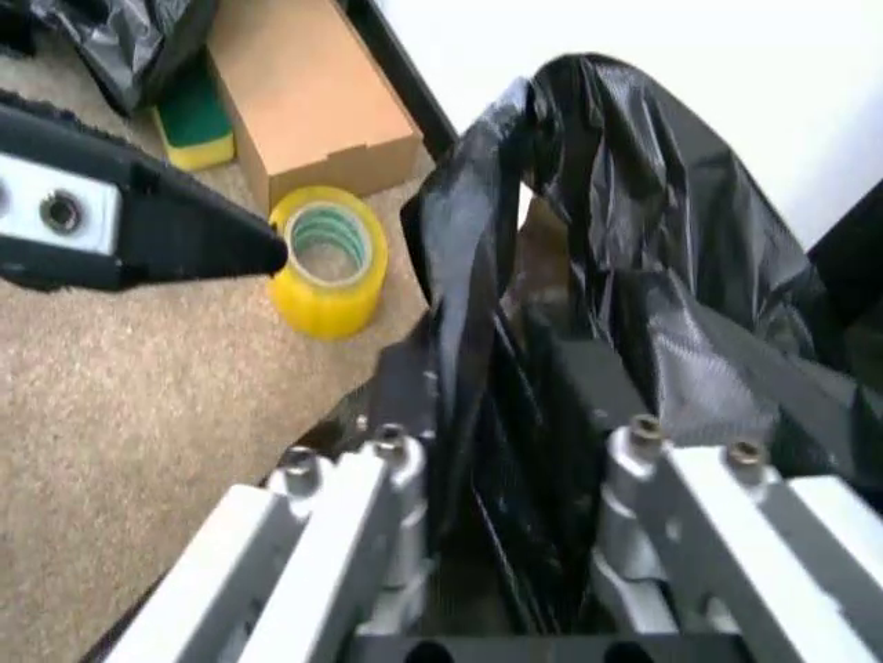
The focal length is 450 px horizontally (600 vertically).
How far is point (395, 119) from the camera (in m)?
0.535
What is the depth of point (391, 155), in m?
0.536
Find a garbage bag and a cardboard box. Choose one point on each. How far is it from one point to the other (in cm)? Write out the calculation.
Garbage bag: at (133, 44), depth ≈ 42.1 cm
Cardboard box: at (318, 113), depth ≈ 49.4 cm
Offset across the image ≈ 15.9 cm
Depth offset = 49.4 - 42.1 = 7.3 cm
Straight-line distance = √(offset across the image² + depth offset²) = √(15.9² + 7.3²) = 17.5 cm
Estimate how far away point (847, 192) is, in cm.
28.9
